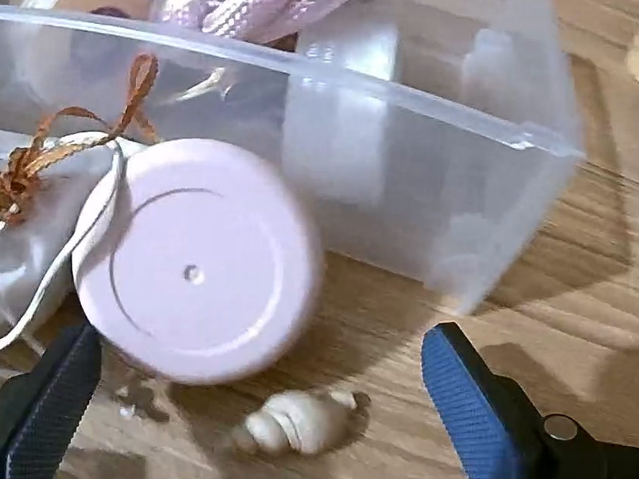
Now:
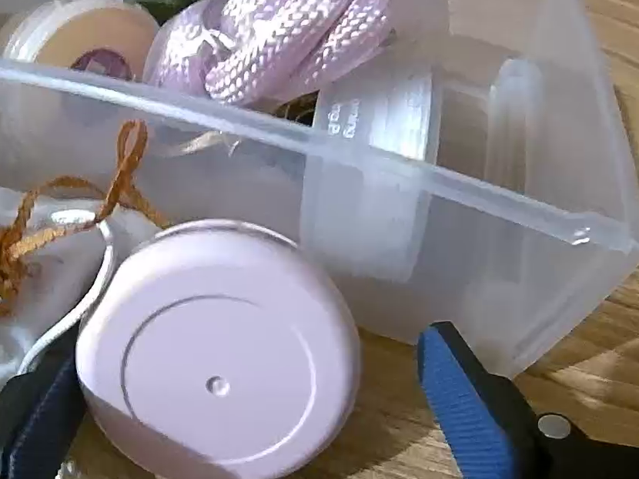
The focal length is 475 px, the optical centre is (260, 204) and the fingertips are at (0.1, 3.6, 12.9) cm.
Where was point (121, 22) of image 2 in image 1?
out of view
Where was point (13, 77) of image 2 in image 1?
[31, 21]
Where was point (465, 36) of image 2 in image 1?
[441, 10]
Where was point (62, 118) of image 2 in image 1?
[72, 67]
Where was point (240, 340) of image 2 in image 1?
[213, 231]
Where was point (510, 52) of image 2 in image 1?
[481, 23]
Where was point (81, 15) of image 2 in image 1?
out of view
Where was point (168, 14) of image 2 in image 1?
out of view
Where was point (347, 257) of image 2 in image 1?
[321, 180]
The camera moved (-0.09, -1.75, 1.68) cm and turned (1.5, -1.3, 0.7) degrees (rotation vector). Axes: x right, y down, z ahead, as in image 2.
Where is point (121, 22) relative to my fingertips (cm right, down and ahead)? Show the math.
Match in image 1: out of view, so can't triangulate
Estimated depth: about 15.4 cm
Right of the camera: about -4.9 cm
Down from the camera: about -6.4 cm
From the fingertips = (right, down, depth) - fingertips = (-4.9, -6.4, 15.4) - (0.1, 3.6, 12.9) = (-5.0, -10.0, 2.5) cm
Would closing now pinch that exact spot? no
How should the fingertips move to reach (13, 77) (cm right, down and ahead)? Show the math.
Match in image 1: (31, 21)
Lens distortion: too large to triangulate
Estimated depth: about 11.1 cm
Right of the camera: about -6.6 cm
Down from the camera: about -3.4 cm
From the fingertips = (right, down, depth) - fingertips = (-6.6, -3.4, 11.1) - (0.1, 3.6, 12.9) = (-6.7, -7.0, -1.8) cm
Would closing now pinch that exact spot? no
